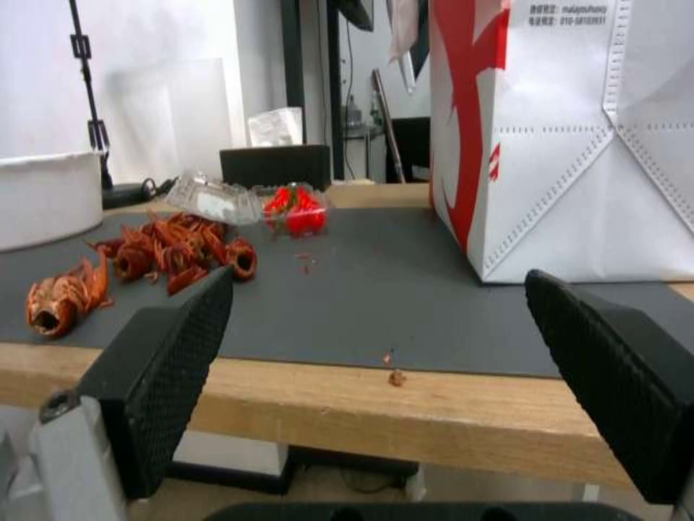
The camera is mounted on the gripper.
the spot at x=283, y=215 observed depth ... 46.6 centimeters
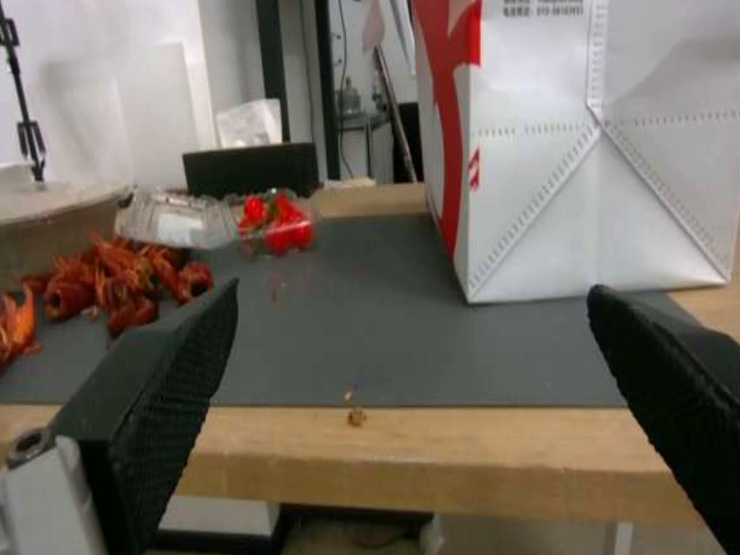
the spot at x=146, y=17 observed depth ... 83.6 centimeters
